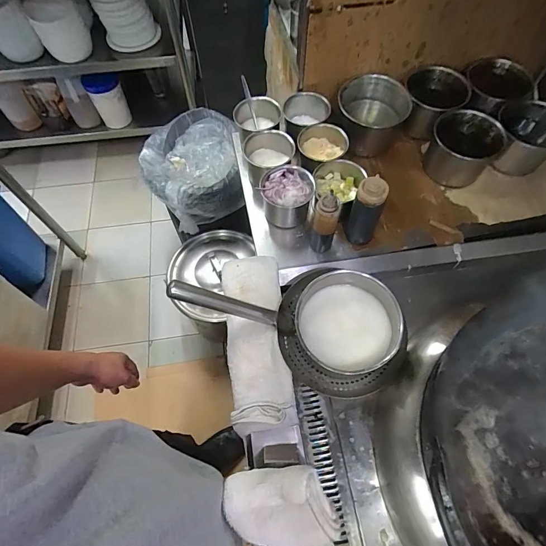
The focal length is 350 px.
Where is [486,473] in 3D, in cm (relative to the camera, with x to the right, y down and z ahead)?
(26.7, 25.1, 44.1)

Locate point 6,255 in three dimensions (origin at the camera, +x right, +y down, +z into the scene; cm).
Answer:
(-84.4, -5.4, 111.6)

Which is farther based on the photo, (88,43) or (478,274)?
(88,43)

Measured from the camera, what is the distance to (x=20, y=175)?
68.60 inches

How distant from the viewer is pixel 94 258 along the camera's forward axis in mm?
1607

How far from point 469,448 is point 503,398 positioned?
0.09m

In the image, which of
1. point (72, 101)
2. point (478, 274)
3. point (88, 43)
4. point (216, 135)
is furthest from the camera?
point (72, 101)

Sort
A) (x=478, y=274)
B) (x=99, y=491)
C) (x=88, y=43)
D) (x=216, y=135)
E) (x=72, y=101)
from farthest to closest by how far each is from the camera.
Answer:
(x=72, y=101) > (x=88, y=43) > (x=216, y=135) > (x=478, y=274) > (x=99, y=491)

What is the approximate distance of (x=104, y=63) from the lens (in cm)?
142.2

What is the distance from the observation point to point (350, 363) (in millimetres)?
592

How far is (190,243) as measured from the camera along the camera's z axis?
1298 millimetres

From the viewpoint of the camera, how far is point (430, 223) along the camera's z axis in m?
0.81

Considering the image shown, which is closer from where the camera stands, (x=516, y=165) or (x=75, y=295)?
(x=516, y=165)

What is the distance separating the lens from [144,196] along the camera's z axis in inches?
68.20

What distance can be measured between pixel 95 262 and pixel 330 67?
1286mm

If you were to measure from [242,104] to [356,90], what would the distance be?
28.6 centimetres

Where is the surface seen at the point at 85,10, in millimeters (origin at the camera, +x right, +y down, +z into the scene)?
(-689, -966, 1295)

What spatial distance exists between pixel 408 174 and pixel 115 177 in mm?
1505

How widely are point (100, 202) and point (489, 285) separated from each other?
5.690ft

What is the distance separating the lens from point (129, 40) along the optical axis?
4.577ft

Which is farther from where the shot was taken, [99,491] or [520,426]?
[520,426]

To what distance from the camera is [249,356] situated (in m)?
0.63

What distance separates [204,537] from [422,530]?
0.38m
